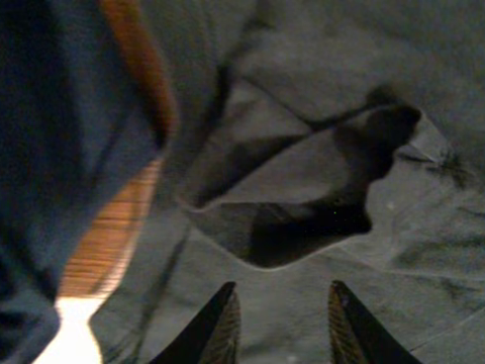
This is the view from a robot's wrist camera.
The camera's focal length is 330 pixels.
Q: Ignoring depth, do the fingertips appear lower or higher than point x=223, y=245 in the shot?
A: lower
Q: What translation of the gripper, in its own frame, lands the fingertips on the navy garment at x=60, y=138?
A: 7.5 cm to the left, then 3.8 cm up, then 3.4 cm forward
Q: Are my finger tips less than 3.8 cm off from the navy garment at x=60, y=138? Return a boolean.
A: false
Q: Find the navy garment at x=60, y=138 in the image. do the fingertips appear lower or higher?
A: lower
